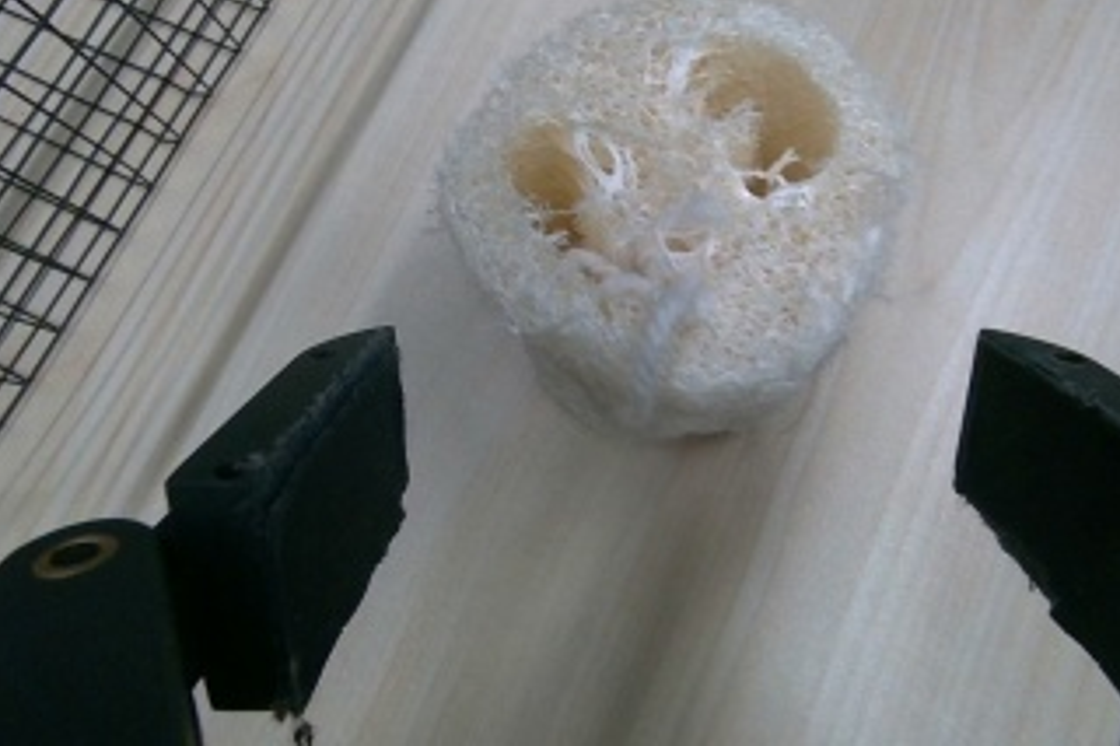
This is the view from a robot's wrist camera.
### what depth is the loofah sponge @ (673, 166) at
about 0.099 m

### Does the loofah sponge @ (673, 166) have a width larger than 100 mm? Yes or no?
no

